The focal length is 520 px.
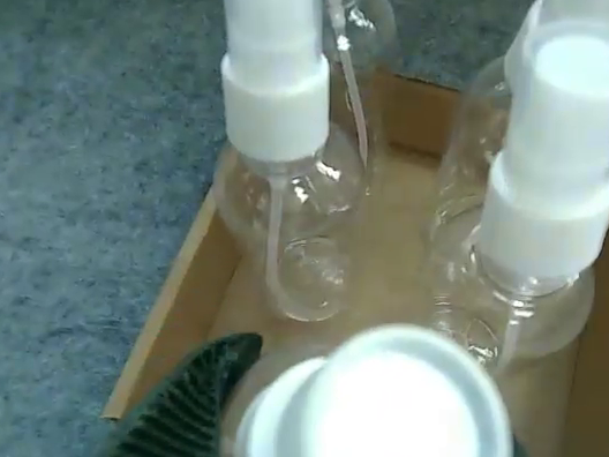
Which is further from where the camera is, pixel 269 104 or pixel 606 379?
pixel 606 379

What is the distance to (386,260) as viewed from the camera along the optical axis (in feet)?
0.712

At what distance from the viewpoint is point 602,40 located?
0.079 metres

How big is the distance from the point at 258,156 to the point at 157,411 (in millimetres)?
55

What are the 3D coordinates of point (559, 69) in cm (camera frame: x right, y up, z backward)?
(3.9, 2.4, -7.7)

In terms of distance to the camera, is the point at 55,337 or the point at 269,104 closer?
the point at 269,104

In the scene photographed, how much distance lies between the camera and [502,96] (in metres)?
0.135

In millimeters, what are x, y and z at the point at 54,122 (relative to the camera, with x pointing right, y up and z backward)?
(-120, 51, -264)

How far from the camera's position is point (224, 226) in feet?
0.654

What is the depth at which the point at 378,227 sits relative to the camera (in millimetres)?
224

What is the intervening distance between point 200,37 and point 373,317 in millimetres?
174

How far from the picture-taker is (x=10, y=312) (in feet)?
0.736

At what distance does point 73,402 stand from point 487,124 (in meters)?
0.181

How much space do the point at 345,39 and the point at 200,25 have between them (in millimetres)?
152

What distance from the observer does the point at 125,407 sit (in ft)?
0.530

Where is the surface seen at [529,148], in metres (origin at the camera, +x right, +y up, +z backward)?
(0.037, 0.013, -0.085)

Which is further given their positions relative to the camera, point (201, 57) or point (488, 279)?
point (201, 57)

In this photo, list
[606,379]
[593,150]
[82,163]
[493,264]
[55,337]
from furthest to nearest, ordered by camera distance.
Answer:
1. [82,163]
2. [55,337]
3. [606,379]
4. [493,264]
5. [593,150]

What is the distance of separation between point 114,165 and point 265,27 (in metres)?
0.173

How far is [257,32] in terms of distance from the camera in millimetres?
98

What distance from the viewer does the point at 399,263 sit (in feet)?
0.709

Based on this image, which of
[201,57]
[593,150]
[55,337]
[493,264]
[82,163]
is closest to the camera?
[593,150]

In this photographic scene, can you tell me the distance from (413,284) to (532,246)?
0.120m
